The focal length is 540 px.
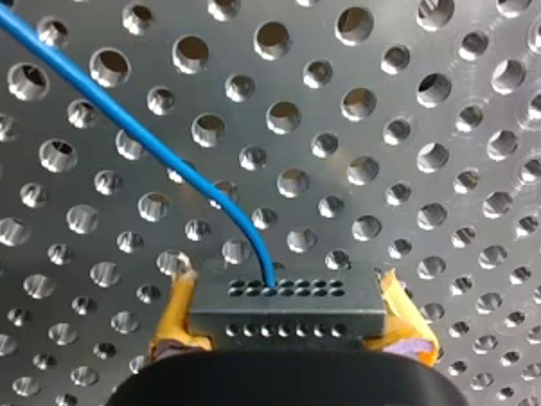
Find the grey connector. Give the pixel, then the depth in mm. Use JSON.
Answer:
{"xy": [288, 300], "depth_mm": 116}

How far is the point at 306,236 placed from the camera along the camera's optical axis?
6.57 inches

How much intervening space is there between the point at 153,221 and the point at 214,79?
0.150 ft

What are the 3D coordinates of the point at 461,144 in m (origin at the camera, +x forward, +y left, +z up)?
(0.153, -0.054, 0.016)

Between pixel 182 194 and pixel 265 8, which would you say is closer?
pixel 265 8

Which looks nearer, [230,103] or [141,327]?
[230,103]

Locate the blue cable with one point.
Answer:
(119,114)

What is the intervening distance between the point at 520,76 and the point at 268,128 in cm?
6.9

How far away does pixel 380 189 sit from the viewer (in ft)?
0.519

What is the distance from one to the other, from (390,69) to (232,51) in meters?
0.041

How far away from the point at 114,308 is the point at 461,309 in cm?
11.6

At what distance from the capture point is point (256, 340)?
0.382ft

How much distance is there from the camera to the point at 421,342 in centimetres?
11.4

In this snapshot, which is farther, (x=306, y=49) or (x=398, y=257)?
(x=398, y=257)

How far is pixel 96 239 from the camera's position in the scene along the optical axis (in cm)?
15.8

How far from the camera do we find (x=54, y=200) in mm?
150

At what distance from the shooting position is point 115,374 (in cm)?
18.6

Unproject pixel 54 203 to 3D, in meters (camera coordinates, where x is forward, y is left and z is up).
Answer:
(0.150, 0.059, 0.000)

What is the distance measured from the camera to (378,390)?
0.074 meters
